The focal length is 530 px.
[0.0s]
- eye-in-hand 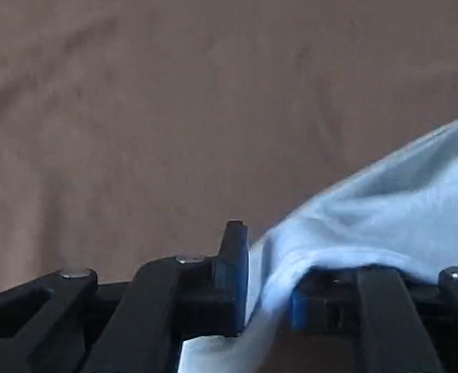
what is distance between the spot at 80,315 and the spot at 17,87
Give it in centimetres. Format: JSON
{"estimate_cm": 25.6}
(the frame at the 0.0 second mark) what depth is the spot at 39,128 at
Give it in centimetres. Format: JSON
{"estimate_cm": 29.0}
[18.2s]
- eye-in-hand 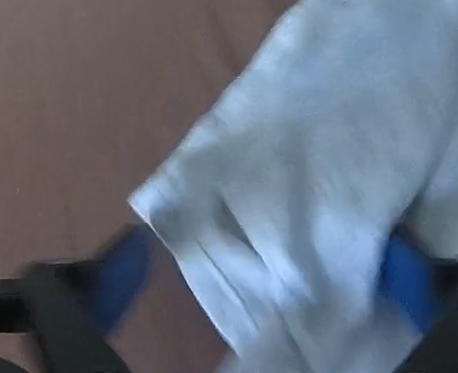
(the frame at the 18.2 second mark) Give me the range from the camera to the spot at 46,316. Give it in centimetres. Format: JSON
{"estimate_cm": 8.3}
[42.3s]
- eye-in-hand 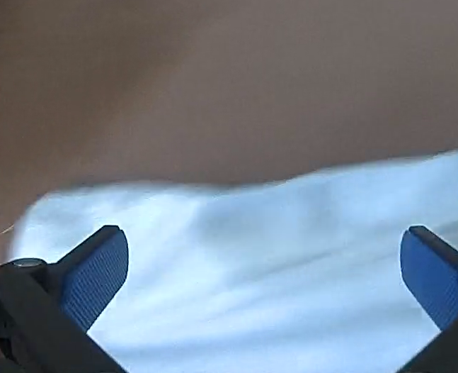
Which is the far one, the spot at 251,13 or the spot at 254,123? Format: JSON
{"estimate": "spot at 251,13"}
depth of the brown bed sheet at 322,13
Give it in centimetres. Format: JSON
{"estimate_cm": 30.0}
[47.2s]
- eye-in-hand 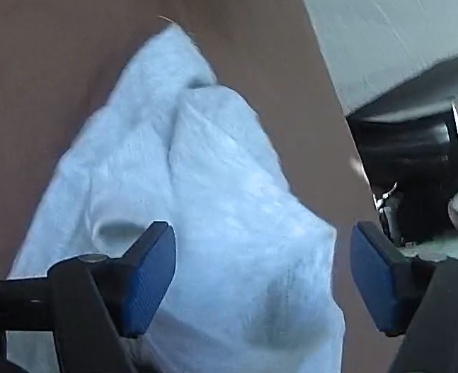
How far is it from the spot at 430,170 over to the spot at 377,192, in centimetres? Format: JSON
{"estimate_cm": 19.1}
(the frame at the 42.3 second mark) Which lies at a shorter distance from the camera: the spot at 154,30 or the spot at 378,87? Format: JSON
{"estimate": "spot at 378,87"}
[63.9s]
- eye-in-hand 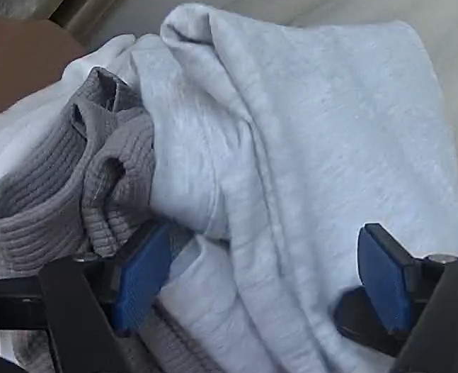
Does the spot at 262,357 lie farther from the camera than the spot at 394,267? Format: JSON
{"estimate": true}
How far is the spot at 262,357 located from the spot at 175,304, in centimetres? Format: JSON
{"estimate_cm": 3.2}
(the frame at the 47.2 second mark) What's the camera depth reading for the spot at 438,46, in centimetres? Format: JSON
{"estimate_cm": 95.2}
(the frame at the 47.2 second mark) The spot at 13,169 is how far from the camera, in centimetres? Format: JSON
{"estimate_cm": 19.8}
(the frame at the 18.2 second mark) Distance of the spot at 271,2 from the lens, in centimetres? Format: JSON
{"estimate_cm": 23.7}
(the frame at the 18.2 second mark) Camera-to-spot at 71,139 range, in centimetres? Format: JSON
{"estimate_cm": 23.8}
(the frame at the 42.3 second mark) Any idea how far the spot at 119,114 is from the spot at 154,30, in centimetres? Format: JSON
{"estimate_cm": 6.8}
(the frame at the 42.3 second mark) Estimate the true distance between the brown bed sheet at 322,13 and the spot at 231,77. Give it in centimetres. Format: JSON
{"estimate_cm": 7.4}
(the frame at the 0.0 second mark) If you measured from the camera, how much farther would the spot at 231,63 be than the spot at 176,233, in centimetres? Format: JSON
{"estimate_cm": 7.5}
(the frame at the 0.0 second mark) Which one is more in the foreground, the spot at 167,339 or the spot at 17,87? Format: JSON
{"estimate": "spot at 167,339"}
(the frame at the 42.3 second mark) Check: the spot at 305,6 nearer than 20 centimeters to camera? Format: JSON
{"estimate": false}
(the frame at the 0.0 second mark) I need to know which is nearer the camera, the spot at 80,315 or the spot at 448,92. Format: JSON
{"estimate": "spot at 80,315"}
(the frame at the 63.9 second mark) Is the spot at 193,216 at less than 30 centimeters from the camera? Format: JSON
{"estimate": true}
